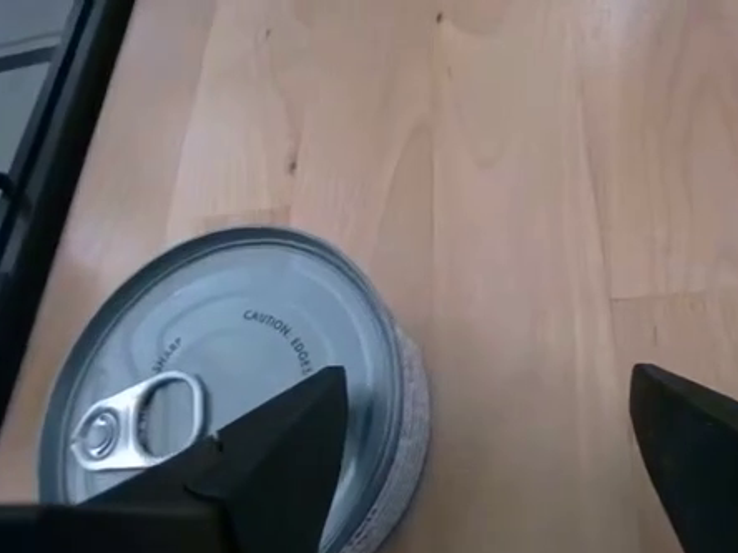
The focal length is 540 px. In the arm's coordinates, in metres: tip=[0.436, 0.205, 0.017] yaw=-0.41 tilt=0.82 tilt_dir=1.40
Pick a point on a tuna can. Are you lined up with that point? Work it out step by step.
Tuna can: at (250, 308)
Where the gripper would land if lowered vertically: (514, 414)
Gap right in the picture ≈ -0.057 m
Gap up in the picture ≈ 0.020 m
Picture right, in the arm's axes = (cos(yaw), sin(yaw)) = (cos(-0.41), sin(-0.41)) = (0.917, -0.399)
Picture up, in the arm's axes = (-sin(yaw), cos(yaw)) = (0.399, 0.917)
Move = gap right * picture right + gap up * picture up = -0.057 * (0.917, -0.399) + 0.020 * (0.399, 0.917) = (-0.044, 0.041) m
Target = tip + move = (0.436, 0.205) + (-0.044, 0.041) = (0.392, 0.246) m
Distance to move = sqrt((-0.044)^2 + 0.041^2) = 0.060 m
Lined up (within 0.02 m)? 0.060 >= 0.02, so no
